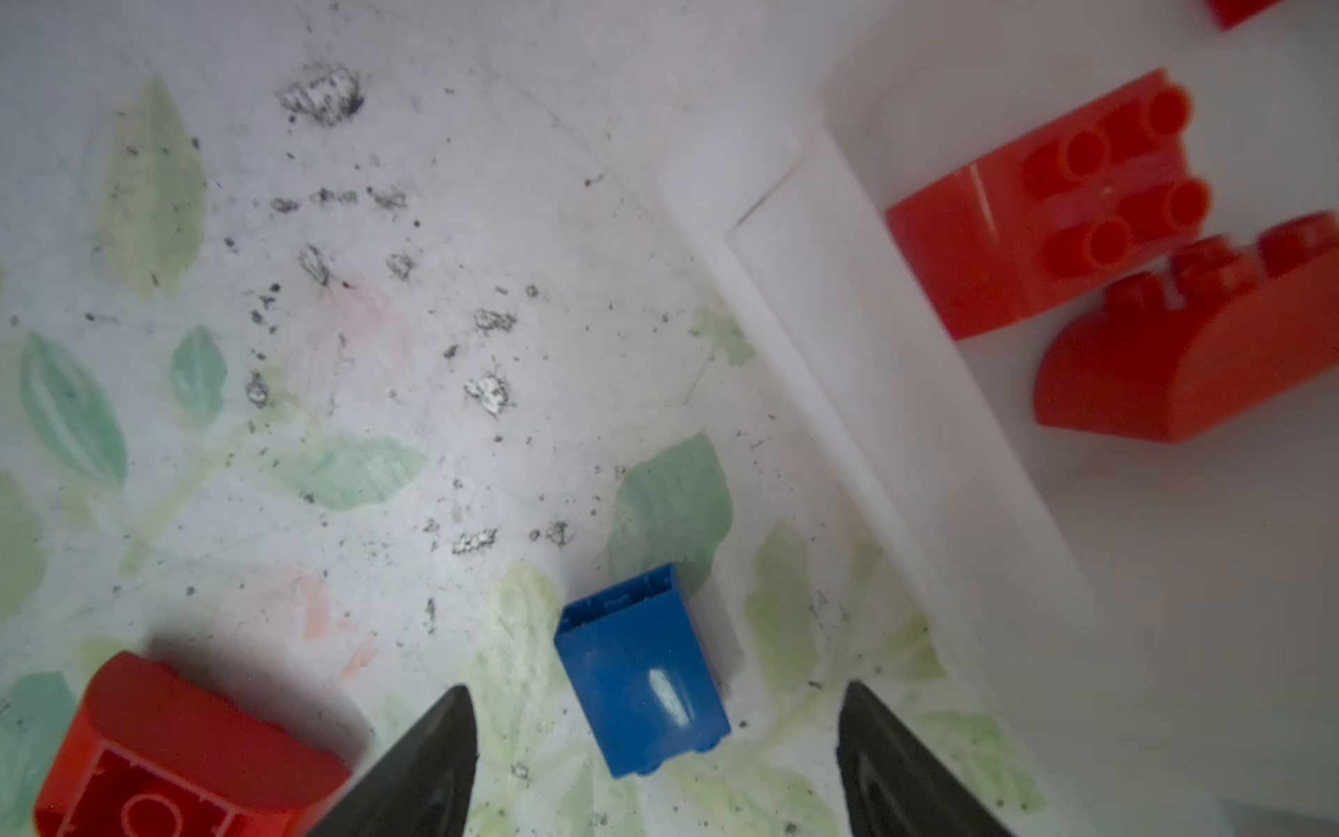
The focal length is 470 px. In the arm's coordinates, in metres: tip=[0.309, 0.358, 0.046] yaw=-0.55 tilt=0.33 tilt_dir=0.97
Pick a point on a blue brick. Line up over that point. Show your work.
Blue brick: pixel (644, 669)
Spot straight below the gripper: (659, 640)
Offset right in the image ≈ -0.004 m
Offset up in the image ≈ -0.007 m
Image right, in the arm's axes = (cos(yaw), sin(yaw)) = (cos(-0.55), sin(-0.55)) = (0.853, -0.523)
Image up, in the arm's axes = (-sin(yaw), cos(yaw)) = (0.523, 0.853)
Move = offset right * image right + offset up * image up = -0.004 * (0.853, -0.523) + (-0.007) * (0.523, 0.853) = (-0.007, -0.004) m
Target = tip + move = (0.309, 0.358) + (-0.007, -0.004) = (0.302, 0.354) m
Distance to move = sqrt((-0.007)^2 + (-0.004)^2) = 0.008 m
Already lined up (within 0.02 m)? 0.008 < 0.02, so yes
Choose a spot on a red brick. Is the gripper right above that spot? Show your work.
Red brick: pixel (181, 752)
Spot straight below the gripper: (659, 640)
Offset right in the image ≈ -0.116 m
Offset up in the image ≈ -0.024 m
Image right, in the arm's axes = (cos(yaw), sin(yaw)) = (cos(-0.55), sin(-0.55)) = (0.853, -0.523)
Image up, in the arm's axes = (-sin(yaw), cos(yaw)) = (0.523, 0.853)
Move = offset right * image right + offset up * image up = -0.116 * (0.853, -0.523) + (-0.024) * (0.523, 0.853) = (-0.112, 0.040) m
Target = tip + move = (0.309, 0.358) + (-0.112, 0.040) = (0.197, 0.398) m
Distance to move = sqrt((-0.112)^2 + 0.040^2) = 0.119 m
Lined up (within 0.02 m)? 0.119 >= 0.02, so no
